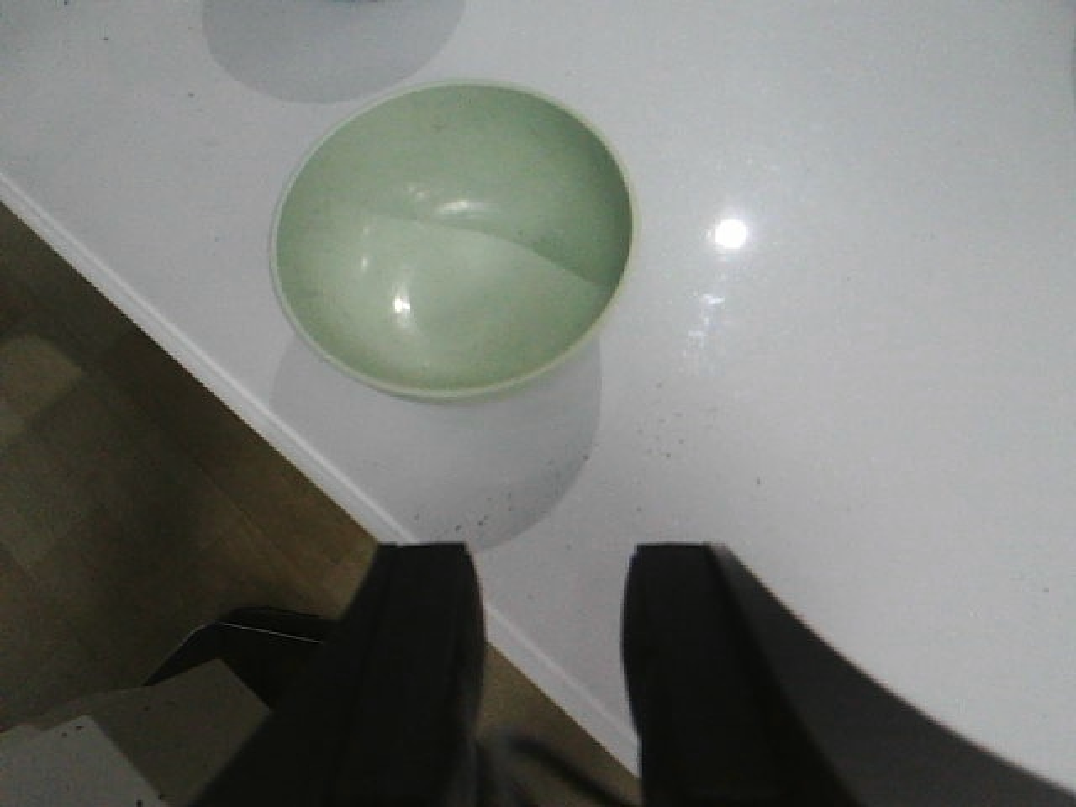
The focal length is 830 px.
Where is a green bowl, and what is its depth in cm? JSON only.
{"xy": [454, 227], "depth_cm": 35.8}
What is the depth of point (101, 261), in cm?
37.6
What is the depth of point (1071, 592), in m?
0.30
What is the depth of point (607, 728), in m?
0.29
